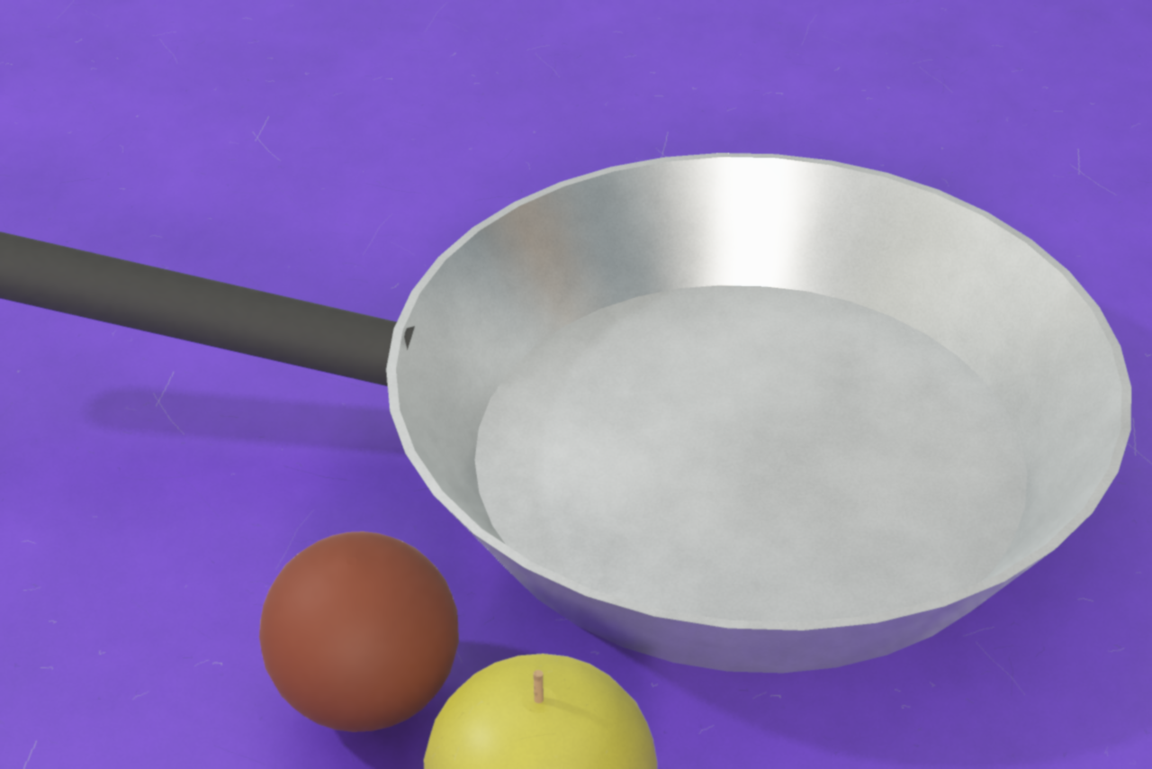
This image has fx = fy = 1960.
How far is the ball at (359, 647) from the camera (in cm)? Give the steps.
Real span: about 5.6 cm
Edge pixels: (359, 531), (359, 731)
Span in the image = 731 - 531 = 200 px
Distance from the camera = focal length * real span / span in the image = 1960 * 5.6 / 200 = 54.9 cm
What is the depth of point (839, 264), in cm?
72.9
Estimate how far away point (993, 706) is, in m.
0.586
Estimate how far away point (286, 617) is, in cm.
55.0
